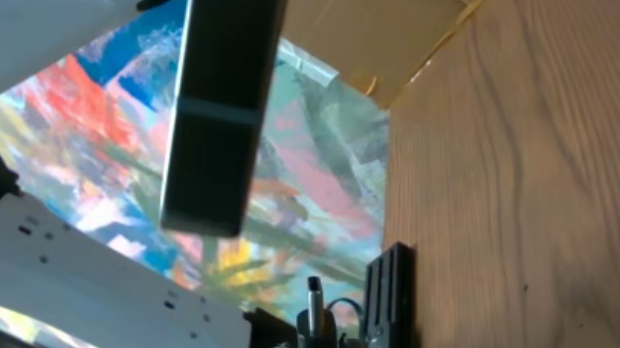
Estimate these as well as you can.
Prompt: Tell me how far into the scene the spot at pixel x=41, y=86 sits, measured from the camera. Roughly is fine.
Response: 37 inches

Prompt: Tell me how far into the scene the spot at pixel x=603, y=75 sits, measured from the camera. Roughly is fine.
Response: 16 inches

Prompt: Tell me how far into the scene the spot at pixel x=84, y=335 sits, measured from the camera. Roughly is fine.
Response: 13 inches

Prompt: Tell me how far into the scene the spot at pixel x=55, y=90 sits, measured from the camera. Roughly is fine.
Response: 37 inches

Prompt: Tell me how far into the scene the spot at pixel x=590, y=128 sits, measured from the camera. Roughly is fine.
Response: 16 inches

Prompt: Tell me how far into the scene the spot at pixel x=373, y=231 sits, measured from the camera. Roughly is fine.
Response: 42 inches

